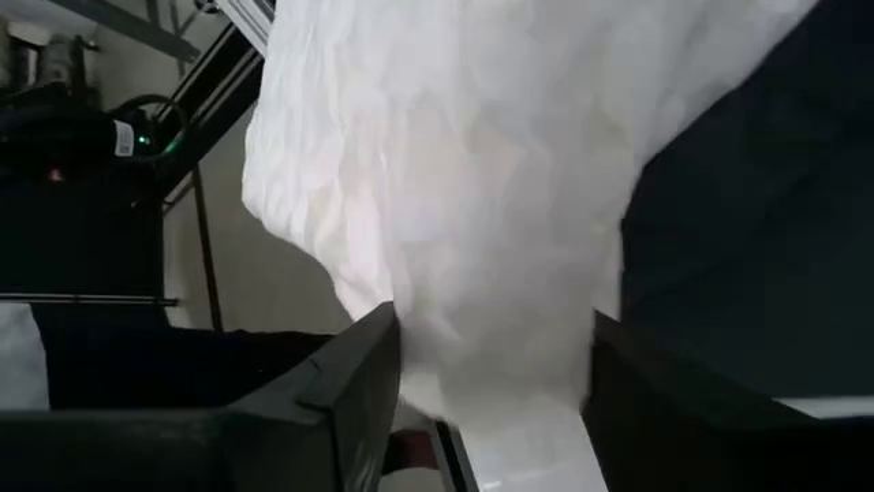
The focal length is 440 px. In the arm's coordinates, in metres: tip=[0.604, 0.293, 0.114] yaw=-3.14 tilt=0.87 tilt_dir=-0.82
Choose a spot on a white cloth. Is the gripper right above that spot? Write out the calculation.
White cloth: pixel (464, 205)
Spot straight below the gripper: (481, 322)
Error right in the picture ≈ 0.007 m, ignoring height (the point only appears left of the landing spot because of the viewpoint)
Error up in the picture ≈ 0.024 m
Picture right, in the arm's axes = (cos(yaw), sin(yaw)) = (cos(-3.14), sin(-3.14)) = (-1.000, -0.002)
Picture up, in the arm's axes = (-sin(yaw), cos(yaw)) = (0.002, -1.000)
Move = error right × picture right + error up × picture up = 0.007 × (-1.000, -0.002) + 0.024 × (0.002, -1.000) = (-0.007, -0.024) m
New position = tip + move = (0.604, 0.293) + (-0.007, -0.024) = (0.597, 0.269) m
Distance to move = √((-0.007)² + (-0.024)²) = 0.025 m
Lined up (within 0.02 m)? 0.025 ≥ 0.02, so no
